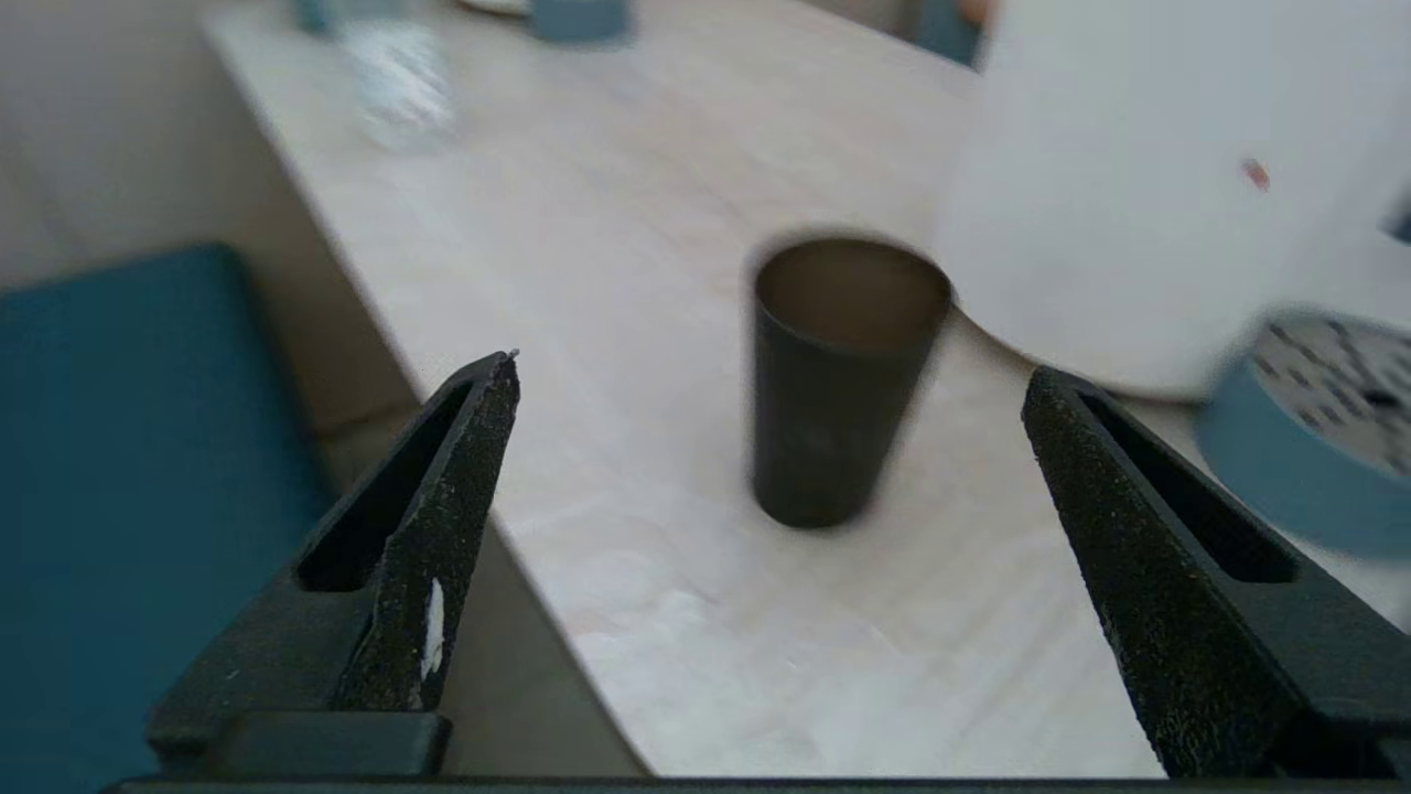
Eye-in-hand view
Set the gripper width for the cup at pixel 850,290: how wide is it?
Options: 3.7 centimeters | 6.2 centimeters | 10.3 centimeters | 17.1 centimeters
6.2 centimeters

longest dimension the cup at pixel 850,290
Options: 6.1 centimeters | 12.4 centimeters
12.4 centimeters

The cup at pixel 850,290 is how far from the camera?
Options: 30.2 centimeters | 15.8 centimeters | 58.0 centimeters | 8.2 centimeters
30.2 centimeters

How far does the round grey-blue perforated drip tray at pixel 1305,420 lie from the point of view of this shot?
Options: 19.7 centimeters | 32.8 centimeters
32.8 centimeters

